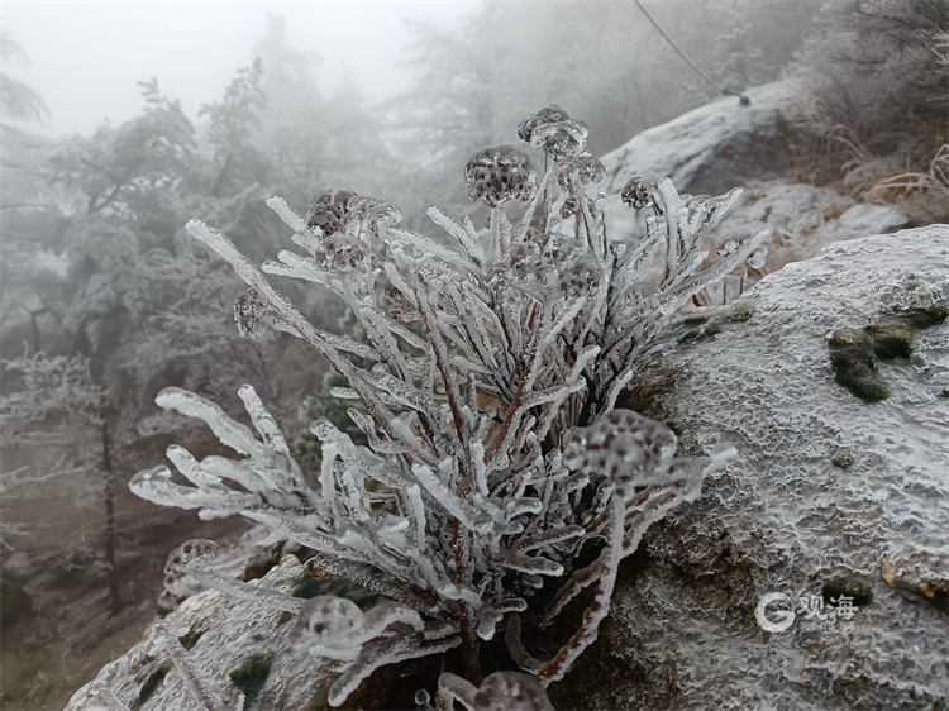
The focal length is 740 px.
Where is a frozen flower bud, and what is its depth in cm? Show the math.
Position in the image: (499, 175)
Edges: (465, 176), (533, 173)
Apparent size = √((533 − 465)² + (176 − 173)²) = 68 px
Physical size ≈ 3.1 cm
Depth = focal length × physical size ÷ apparent size = 740 × 3.1 ÷ 68 = 33.7 cm
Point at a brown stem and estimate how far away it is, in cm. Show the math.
Position in the image: (463, 614)
Edges: (454, 521), (475, 683)
Apparent size = √((475 − 454)² + (683 − 521)²) = 163 px
Physical size ≈ 7.6 cm
Depth = focal length × physical size ÷ apparent size = 740 × 7.6 ÷ 163 = 34.5 cm
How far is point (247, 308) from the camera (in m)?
0.370
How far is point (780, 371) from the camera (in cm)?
40.9
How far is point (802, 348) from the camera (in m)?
0.420
